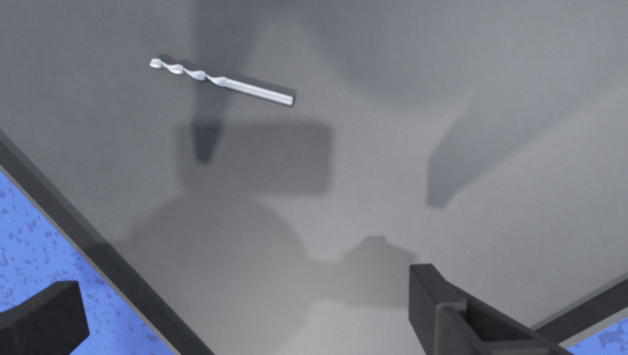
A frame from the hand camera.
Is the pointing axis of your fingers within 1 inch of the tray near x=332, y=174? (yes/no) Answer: no
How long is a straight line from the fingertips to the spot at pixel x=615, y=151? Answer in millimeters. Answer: 123 millimeters.
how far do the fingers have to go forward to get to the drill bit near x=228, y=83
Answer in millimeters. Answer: Roughly 41 millimeters ahead of the tips.
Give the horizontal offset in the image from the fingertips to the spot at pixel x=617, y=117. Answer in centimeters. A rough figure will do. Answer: My estimate is 11 centimeters to the right.
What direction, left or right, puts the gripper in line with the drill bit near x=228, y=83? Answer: Left!
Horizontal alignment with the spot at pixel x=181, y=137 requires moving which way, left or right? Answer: I'm going with left.
